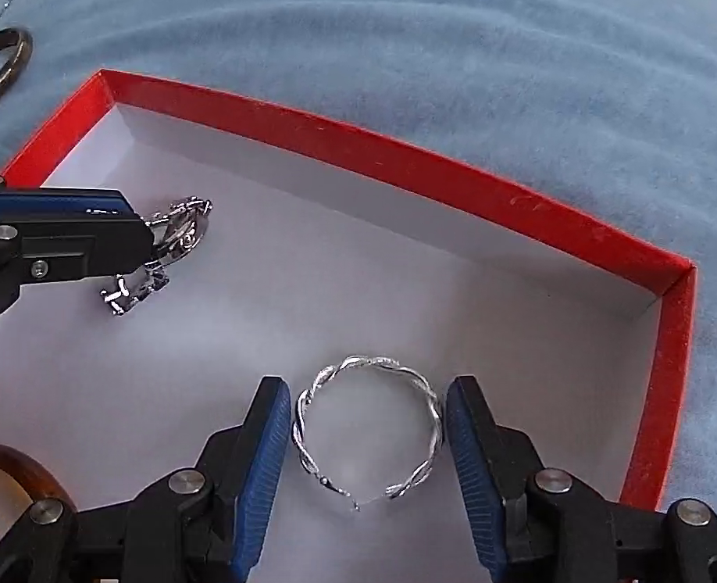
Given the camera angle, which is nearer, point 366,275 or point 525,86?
point 366,275

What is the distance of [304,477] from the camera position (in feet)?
0.379

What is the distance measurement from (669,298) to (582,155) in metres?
0.069

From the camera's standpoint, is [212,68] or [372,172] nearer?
[372,172]

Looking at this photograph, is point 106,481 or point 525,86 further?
point 525,86

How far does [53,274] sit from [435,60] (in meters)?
0.157

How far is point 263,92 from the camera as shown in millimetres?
172

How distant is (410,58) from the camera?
0.579 ft

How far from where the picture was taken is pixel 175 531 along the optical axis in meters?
0.066

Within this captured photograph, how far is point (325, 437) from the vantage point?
0.120m

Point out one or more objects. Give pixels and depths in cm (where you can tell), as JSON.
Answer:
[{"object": "red-rimmed white box", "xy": [394, 155], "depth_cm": 11.9}, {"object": "silver watch", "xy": [168, 248], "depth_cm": 13.9}, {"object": "twisted silver hoop", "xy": [367, 437]}]

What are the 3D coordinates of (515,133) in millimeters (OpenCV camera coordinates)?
(55, -55, 157)

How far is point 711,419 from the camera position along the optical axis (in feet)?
0.362

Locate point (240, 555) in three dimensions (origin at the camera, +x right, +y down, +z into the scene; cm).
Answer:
(-2.0, 4.4, 7.0)

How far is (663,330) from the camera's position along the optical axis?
10.3 centimetres

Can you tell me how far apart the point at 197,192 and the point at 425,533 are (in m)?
0.123

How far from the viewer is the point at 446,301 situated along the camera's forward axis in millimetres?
132

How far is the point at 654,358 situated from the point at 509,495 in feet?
0.190
